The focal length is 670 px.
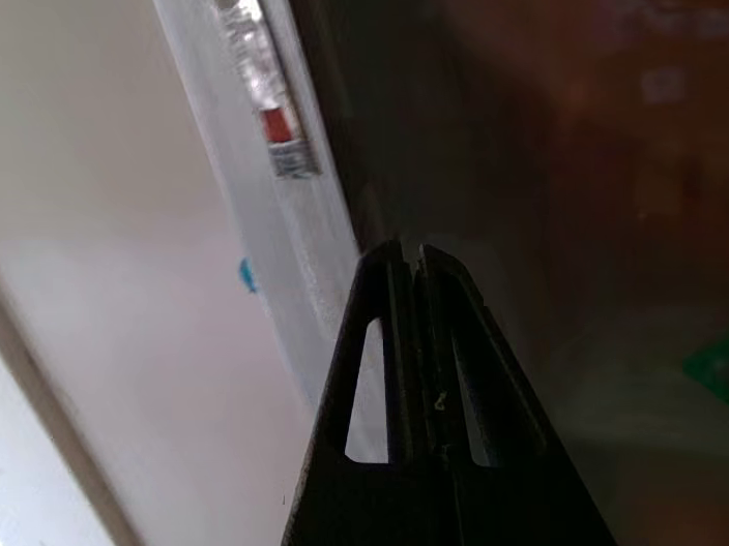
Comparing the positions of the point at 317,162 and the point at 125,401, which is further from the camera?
the point at 125,401

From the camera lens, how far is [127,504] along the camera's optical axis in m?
1.042

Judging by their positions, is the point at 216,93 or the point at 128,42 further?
the point at 128,42

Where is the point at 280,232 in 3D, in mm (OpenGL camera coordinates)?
(-39, 18, -308)

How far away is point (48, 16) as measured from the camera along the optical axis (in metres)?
0.624

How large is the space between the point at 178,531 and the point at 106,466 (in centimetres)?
14.8

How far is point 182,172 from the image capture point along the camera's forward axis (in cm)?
64.6

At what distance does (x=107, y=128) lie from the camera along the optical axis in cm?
65.8

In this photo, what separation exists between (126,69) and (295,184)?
397mm

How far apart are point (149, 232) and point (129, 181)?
58 millimetres

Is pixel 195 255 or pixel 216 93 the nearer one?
pixel 216 93

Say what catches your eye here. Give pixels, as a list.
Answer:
- door (724, 168)

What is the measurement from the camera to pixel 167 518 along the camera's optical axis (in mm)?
1010

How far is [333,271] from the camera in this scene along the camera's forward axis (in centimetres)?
29.7

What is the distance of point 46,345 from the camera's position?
0.907m

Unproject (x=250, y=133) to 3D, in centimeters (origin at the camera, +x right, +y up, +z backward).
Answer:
(-5.2, 6.2, -30.1)

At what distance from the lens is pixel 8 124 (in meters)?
0.712

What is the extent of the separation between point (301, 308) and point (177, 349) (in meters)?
0.517
